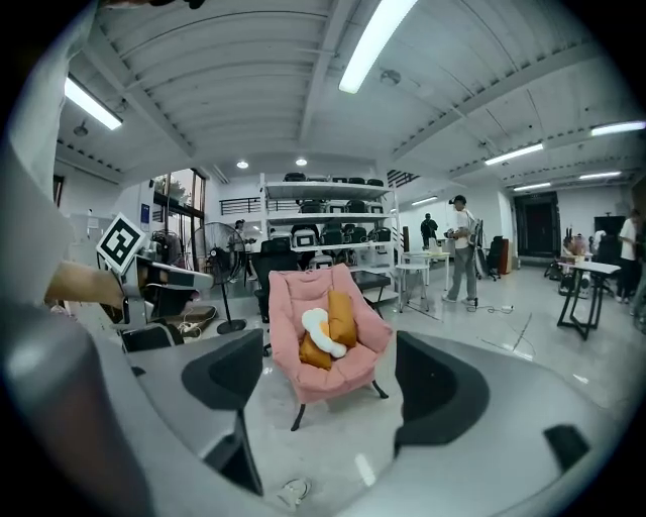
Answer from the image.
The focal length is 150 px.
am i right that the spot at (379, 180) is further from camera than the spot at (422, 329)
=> Yep
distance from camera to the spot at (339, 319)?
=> 85 cm
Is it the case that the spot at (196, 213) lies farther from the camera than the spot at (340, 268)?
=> Yep
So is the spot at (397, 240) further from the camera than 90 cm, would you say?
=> Yep
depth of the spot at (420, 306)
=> 218 cm
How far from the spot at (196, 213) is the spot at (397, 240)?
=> 779 cm
